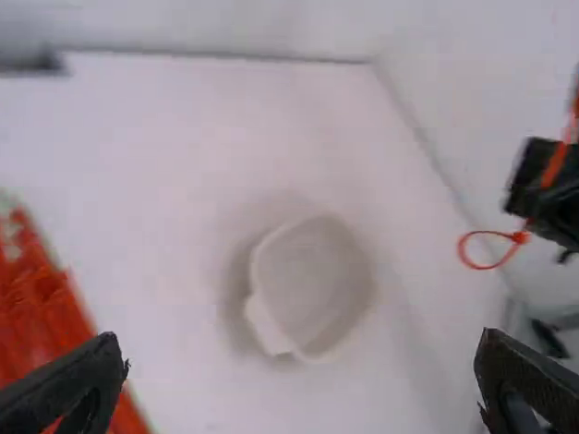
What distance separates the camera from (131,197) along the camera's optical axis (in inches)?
13.40

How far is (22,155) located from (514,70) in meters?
0.897

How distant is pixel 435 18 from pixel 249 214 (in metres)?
0.728

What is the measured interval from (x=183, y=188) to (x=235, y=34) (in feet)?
0.902

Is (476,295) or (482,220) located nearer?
(476,295)

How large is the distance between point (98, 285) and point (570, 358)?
95.0 cm

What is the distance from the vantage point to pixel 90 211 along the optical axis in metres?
0.310

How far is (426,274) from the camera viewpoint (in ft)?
2.102

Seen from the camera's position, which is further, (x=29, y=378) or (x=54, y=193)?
(x=54, y=193)

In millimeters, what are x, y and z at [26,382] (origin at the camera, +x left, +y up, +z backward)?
(49, -31, -68)

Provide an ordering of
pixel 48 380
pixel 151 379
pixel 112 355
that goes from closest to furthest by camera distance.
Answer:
pixel 48 380 < pixel 112 355 < pixel 151 379

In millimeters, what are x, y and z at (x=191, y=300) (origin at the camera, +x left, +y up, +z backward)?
(90, -77, -334)

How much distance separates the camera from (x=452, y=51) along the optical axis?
0.833 meters

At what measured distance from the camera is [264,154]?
1.614 ft

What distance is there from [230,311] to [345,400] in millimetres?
172

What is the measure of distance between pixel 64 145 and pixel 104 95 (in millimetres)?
78

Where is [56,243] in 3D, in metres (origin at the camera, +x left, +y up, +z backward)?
(0.181, -0.021, -0.283)

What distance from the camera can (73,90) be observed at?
1.146 feet

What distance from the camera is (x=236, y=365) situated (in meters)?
0.335

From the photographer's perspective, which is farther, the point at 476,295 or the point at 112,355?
the point at 476,295

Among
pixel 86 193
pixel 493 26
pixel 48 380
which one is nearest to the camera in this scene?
pixel 48 380

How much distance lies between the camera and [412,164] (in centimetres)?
82.0

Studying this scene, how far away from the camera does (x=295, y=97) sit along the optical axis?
23.96 inches
